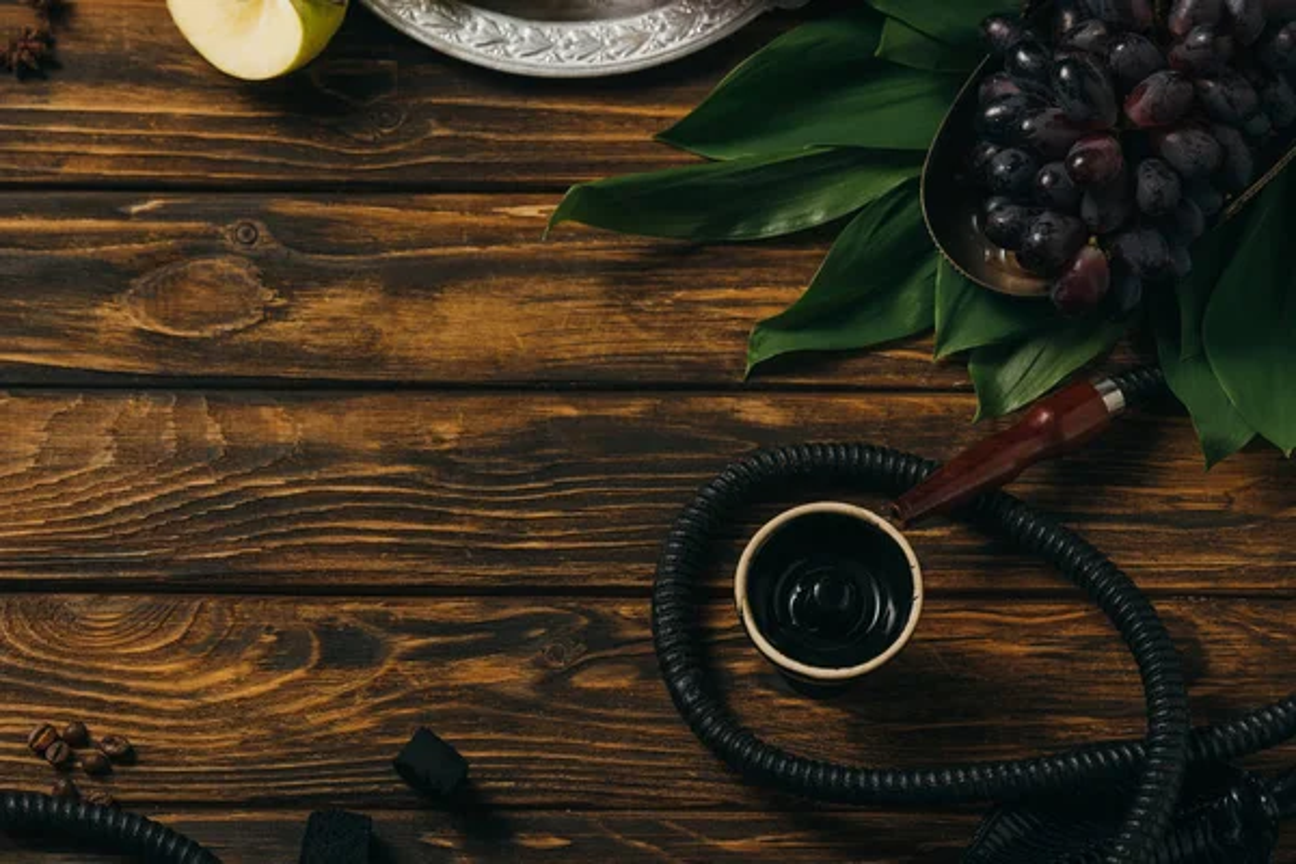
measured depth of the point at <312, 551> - 110.4 cm
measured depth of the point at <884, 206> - 112.5 cm
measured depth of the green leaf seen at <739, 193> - 112.6 cm
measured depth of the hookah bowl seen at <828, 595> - 104.7 cm
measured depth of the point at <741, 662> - 110.1 cm
